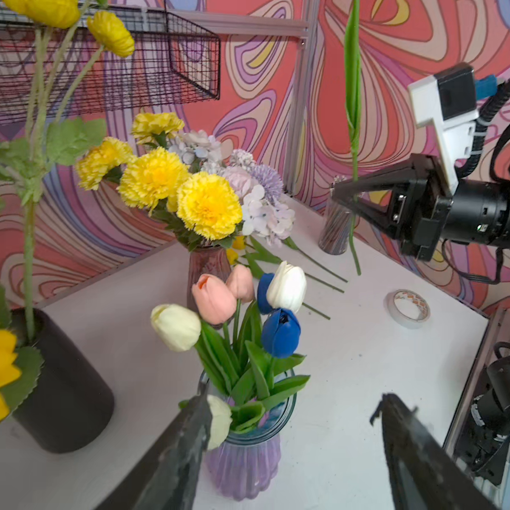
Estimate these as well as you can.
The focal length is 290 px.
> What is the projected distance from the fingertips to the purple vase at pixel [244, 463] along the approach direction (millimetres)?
About 130 millimetres.
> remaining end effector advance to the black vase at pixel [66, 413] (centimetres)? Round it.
About 17 centimetres.
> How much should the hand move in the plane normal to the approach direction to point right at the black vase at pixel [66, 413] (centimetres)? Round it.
Left 29 centimetres and down 25 centimetres.
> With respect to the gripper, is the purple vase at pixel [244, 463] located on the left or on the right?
Left.
